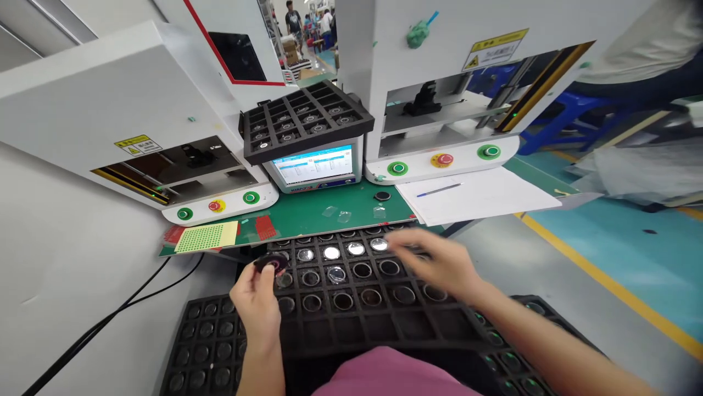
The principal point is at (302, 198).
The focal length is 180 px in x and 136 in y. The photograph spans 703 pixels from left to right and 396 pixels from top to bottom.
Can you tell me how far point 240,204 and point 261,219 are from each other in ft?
0.322

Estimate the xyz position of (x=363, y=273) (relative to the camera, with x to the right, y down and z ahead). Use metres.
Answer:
(0.152, 0.247, 0.437)

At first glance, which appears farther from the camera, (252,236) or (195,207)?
(195,207)

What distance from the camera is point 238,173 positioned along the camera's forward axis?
2.178 feet

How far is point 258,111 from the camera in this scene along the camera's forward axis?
1.911 feet

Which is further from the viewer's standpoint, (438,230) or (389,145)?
(438,230)

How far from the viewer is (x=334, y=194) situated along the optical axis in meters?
0.608

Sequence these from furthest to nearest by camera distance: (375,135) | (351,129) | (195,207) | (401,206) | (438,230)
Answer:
(438,230)
(195,207)
(401,206)
(375,135)
(351,129)

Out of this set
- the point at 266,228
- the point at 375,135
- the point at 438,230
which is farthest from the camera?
the point at 438,230

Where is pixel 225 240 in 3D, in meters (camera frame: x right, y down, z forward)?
(-0.251, 0.179, 0.570)

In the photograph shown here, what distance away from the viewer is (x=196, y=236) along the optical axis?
60.9cm

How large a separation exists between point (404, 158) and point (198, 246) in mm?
746

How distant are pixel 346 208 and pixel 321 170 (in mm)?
172

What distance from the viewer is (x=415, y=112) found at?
518 mm

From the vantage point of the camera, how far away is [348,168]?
535mm

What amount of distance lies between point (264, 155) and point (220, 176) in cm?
33.2

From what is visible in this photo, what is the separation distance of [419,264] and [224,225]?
23.11 inches

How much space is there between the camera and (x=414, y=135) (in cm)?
55.3

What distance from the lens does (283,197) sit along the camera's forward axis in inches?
25.77

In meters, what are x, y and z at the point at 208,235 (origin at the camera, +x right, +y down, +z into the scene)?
(-0.321, 0.169, 0.601)

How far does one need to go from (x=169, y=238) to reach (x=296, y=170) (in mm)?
563

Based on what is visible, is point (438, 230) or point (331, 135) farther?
point (438, 230)

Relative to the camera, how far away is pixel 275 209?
0.612 metres
